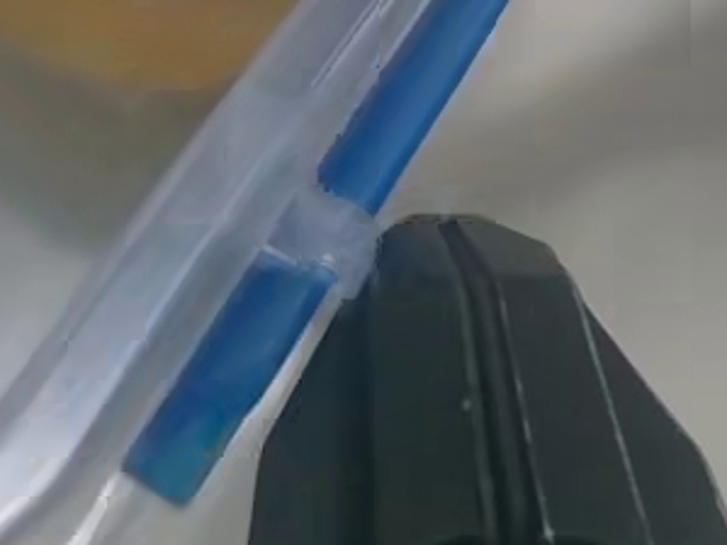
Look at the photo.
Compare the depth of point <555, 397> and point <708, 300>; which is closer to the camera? Point <555, 397>
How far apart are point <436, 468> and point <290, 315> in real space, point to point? ~24 mm
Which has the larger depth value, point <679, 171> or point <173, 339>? Point <679, 171>
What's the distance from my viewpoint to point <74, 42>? ~138 mm
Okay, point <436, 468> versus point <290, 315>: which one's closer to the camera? Point <436, 468>
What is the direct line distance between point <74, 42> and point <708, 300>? ~115 mm
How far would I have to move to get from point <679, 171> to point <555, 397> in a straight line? ~129 mm
